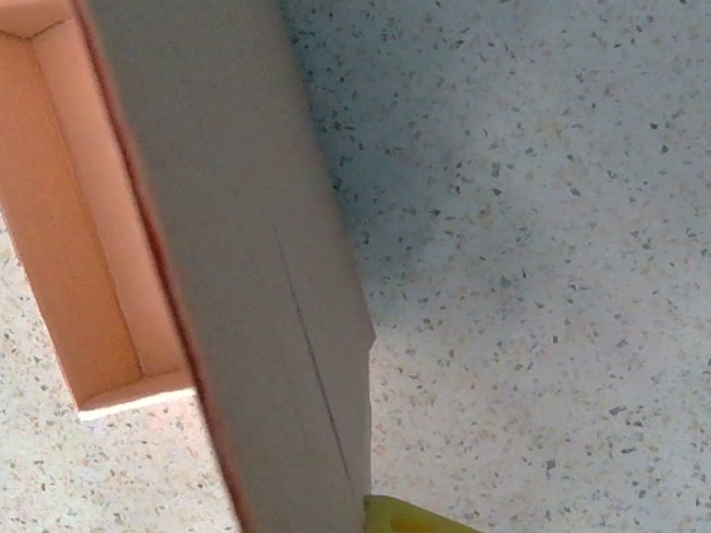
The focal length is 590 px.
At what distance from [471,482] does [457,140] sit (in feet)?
0.42

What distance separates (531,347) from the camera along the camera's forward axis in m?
0.21

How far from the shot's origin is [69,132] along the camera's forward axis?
0.723ft

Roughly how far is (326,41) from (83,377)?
0.485 feet

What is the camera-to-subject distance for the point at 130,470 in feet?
0.81

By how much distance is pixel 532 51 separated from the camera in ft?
0.67

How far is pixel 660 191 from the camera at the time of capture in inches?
7.95

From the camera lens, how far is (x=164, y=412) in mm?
241

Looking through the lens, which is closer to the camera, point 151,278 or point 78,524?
point 151,278

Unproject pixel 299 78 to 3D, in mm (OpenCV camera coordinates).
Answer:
(-20, -66, 212)

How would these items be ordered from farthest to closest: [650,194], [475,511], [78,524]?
[78,524] > [475,511] > [650,194]

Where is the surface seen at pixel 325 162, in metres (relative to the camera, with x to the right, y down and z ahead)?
(-0.011, -0.038, 0.218)

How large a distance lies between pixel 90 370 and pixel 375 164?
127 millimetres

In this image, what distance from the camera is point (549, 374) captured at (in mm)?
215

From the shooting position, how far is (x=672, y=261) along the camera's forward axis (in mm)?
204

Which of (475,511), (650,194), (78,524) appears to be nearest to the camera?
(650,194)

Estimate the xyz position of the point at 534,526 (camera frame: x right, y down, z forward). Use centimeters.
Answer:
(7.0, 10.1, 22.2)

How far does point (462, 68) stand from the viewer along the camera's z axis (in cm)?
20.7

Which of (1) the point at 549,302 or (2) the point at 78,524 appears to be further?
(2) the point at 78,524

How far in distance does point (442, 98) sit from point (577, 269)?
0.252ft

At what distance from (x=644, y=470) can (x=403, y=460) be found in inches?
3.52
